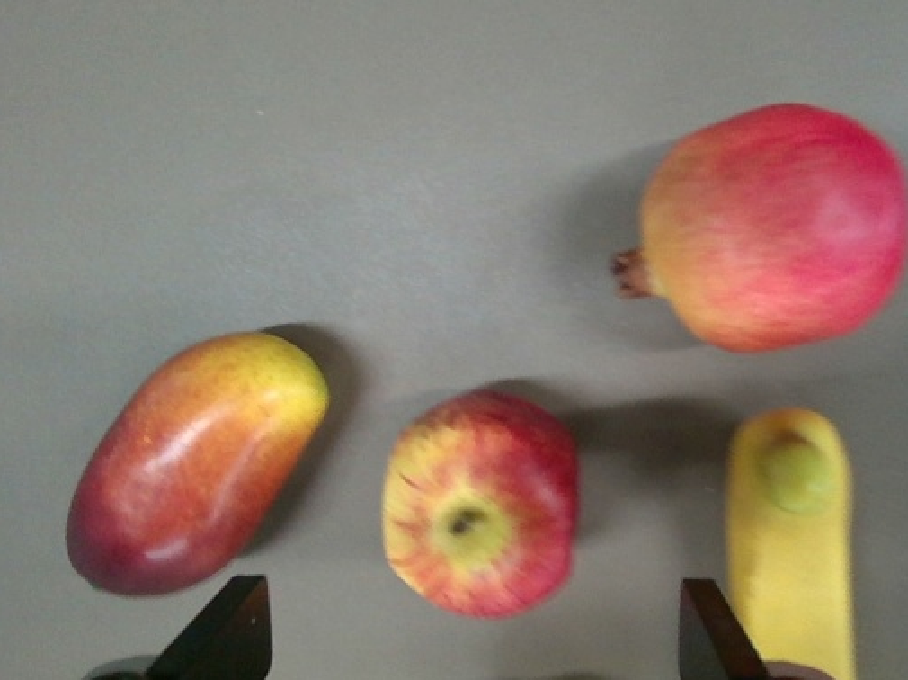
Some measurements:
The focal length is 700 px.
Check whether the width of the apple is under 3 centimeters. True or false?
false
what is distance of the apple to the camera
21.6 centimeters
